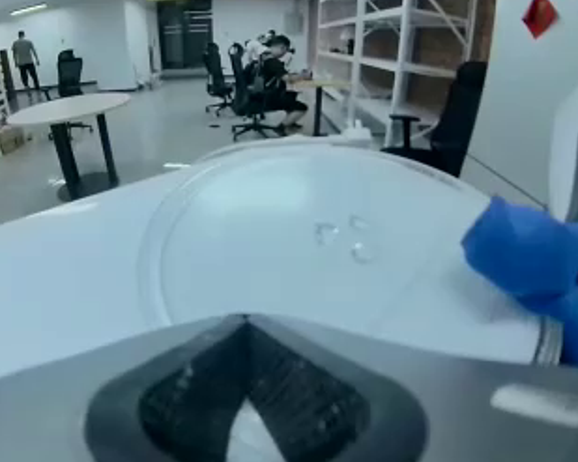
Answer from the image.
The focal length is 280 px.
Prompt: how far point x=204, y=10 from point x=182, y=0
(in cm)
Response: 48.6 cm

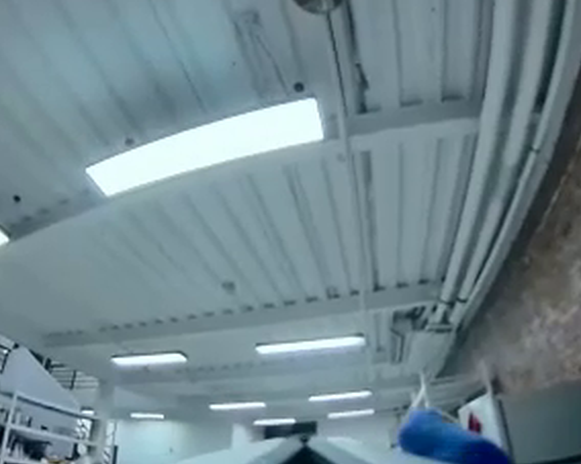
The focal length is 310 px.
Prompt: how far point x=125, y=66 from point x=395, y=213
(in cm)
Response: 188.8 cm

